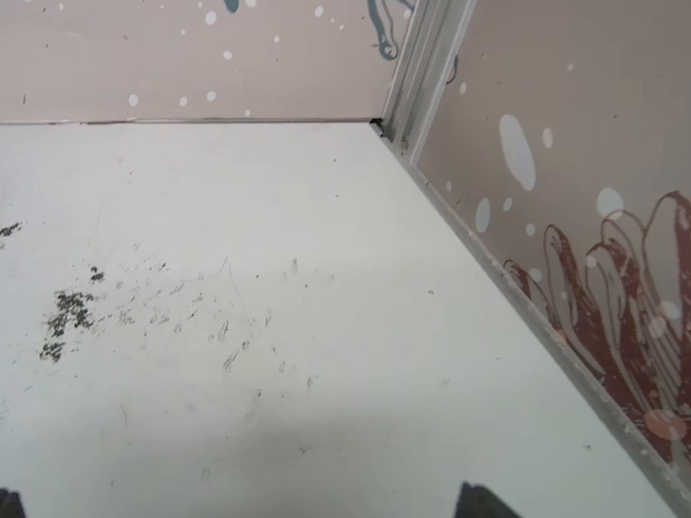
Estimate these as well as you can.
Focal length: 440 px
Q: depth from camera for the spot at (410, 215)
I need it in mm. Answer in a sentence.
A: The distance from the camera to the spot at (410, 215) is 378 millimeters.
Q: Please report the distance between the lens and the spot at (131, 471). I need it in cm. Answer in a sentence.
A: The distance between the lens and the spot at (131, 471) is 18.1 centimeters.
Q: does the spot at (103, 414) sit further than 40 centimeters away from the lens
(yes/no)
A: no
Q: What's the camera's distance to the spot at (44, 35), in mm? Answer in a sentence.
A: The spot at (44, 35) is at a depth of 341 millimeters.
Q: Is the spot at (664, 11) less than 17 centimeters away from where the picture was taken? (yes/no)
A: no
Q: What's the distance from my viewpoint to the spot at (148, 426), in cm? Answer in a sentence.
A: The distance from the camera to the spot at (148, 426) is 19.7 centimeters.
